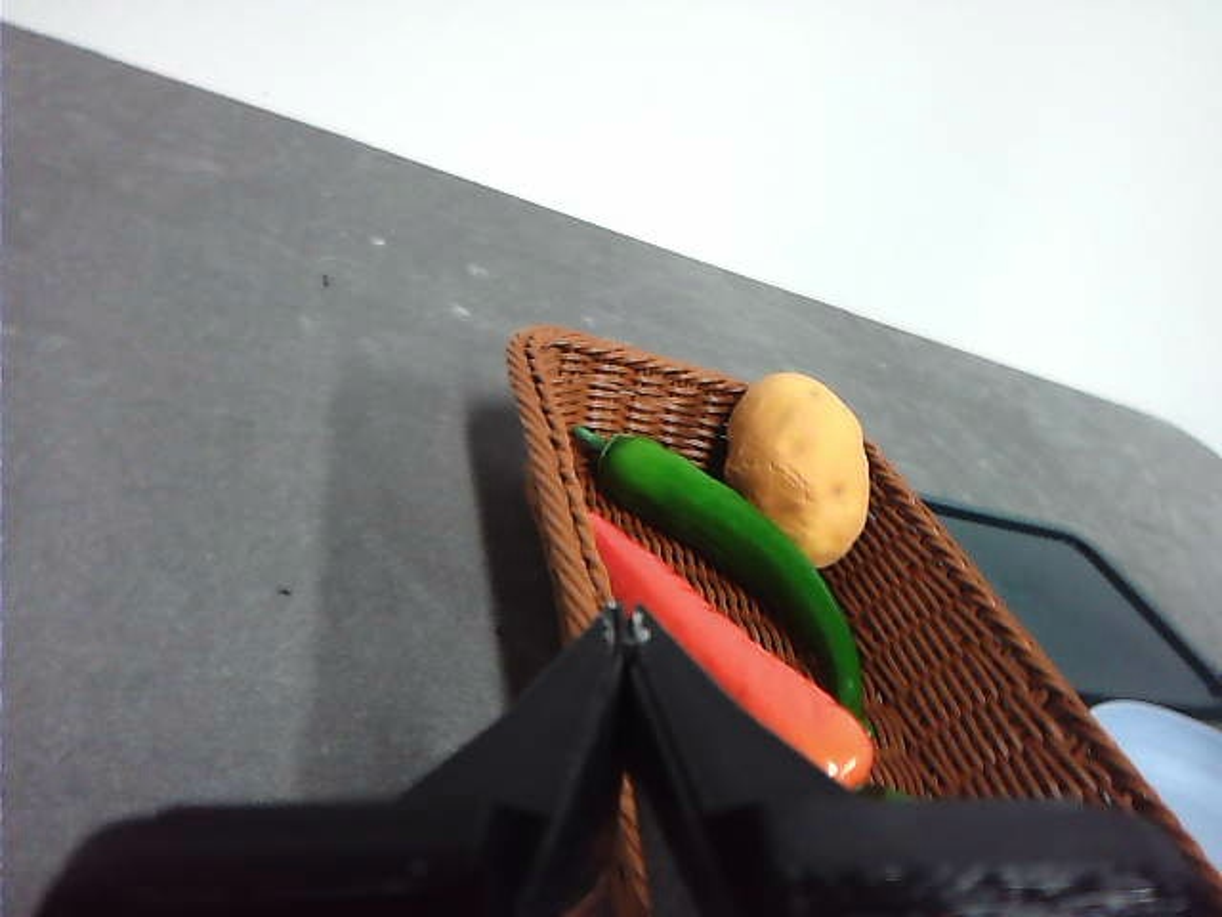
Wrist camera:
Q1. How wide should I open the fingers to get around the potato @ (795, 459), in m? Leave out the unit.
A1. 0.075

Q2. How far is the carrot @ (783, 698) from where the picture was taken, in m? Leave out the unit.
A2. 0.262

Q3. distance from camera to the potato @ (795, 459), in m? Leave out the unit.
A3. 0.364

